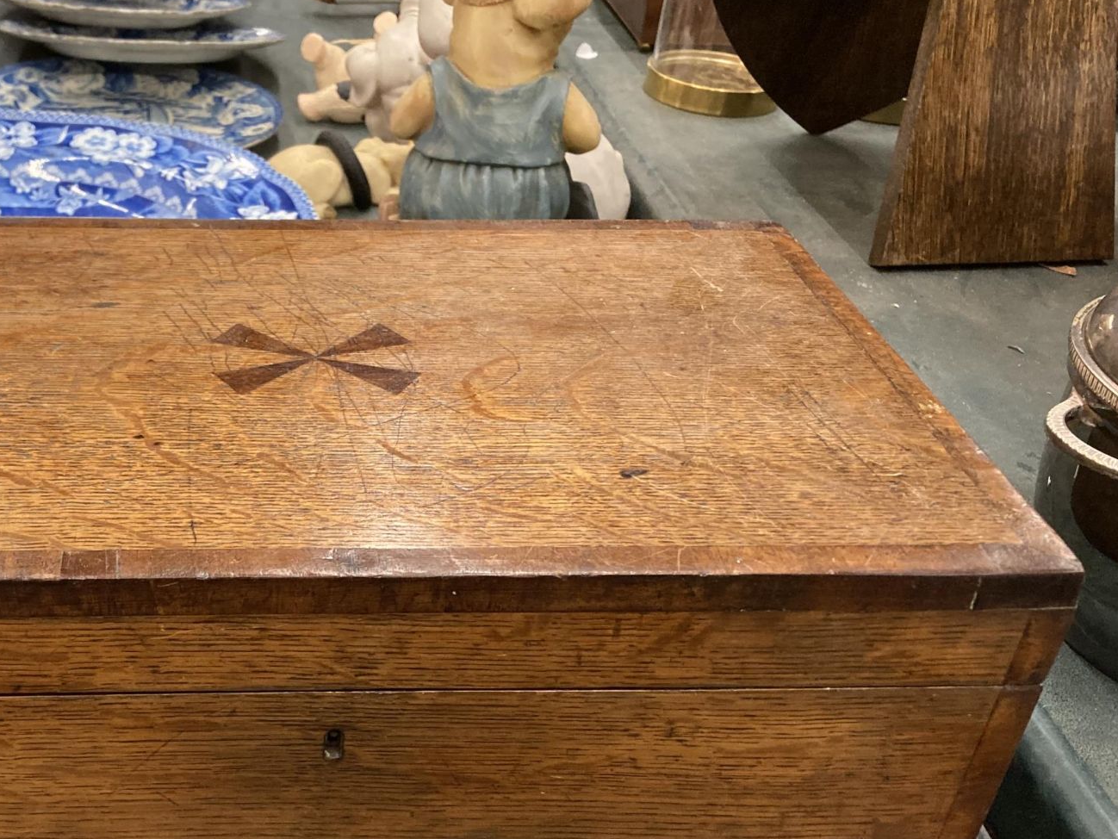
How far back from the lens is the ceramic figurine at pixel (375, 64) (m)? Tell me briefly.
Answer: Depth: 1.126 metres.
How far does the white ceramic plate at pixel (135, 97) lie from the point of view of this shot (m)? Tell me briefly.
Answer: It's 1.257 metres away.
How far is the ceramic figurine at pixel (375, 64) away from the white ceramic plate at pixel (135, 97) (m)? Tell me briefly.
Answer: That's roughly 0.205 metres.
